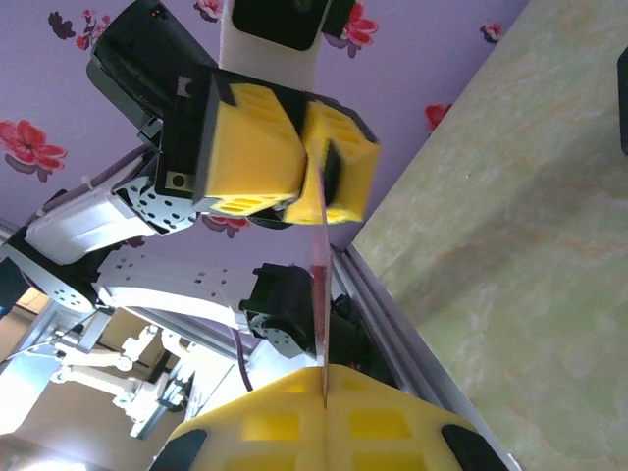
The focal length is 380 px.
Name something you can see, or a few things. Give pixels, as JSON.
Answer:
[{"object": "thin card", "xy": [319, 285]}]

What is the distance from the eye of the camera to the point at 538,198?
360mm

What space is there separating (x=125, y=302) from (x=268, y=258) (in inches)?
13.16

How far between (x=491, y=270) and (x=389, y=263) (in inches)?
7.20

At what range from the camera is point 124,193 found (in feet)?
1.043

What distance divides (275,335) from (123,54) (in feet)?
0.971

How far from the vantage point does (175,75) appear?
23.3 centimetres

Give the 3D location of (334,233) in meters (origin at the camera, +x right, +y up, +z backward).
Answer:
(0.035, 0.006, -0.765)

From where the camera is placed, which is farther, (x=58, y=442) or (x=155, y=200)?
(x=58, y=442)

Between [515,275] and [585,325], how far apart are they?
0.259 feet

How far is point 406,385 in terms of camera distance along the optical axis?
36.9 centimetres

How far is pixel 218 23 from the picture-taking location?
0.634 meters

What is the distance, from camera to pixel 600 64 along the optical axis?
1.274 feet

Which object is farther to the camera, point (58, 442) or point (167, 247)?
point (58, 442)

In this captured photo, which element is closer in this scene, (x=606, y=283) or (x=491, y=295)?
(x=606, y=283)

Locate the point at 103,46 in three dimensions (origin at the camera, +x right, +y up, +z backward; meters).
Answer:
(-0.125, 0.111, -0.221)

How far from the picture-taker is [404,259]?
1.653ft

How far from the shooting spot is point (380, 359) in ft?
1.401
